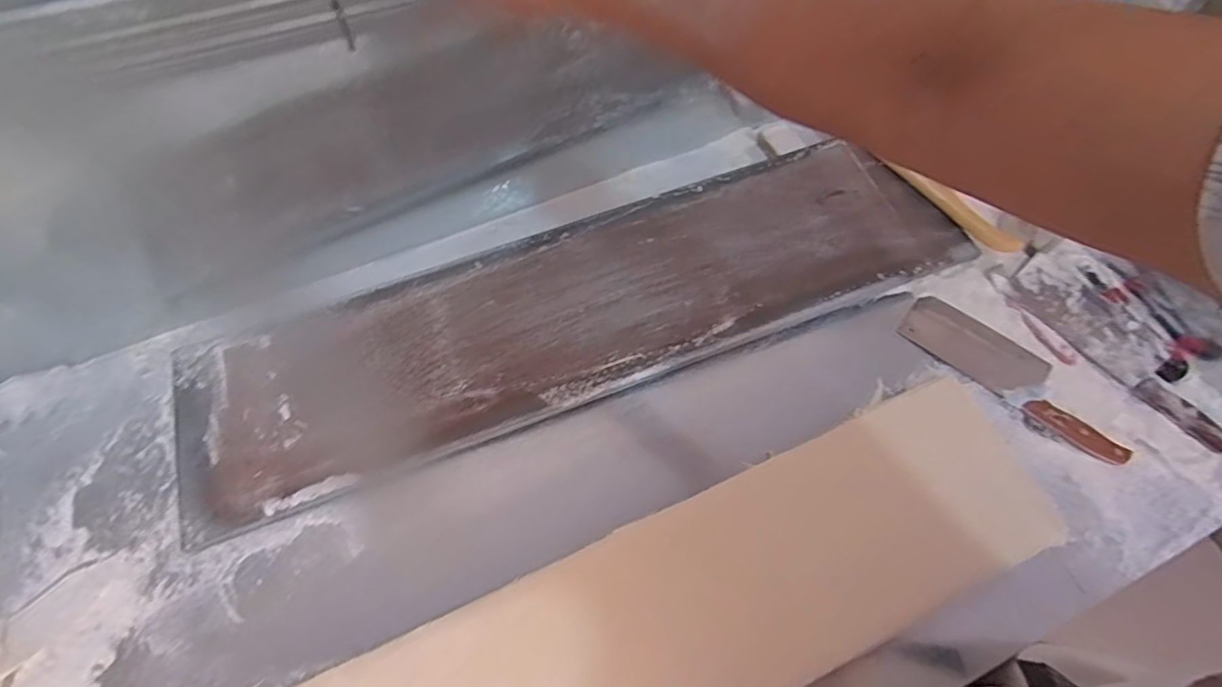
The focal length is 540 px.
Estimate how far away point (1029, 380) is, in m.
0.72
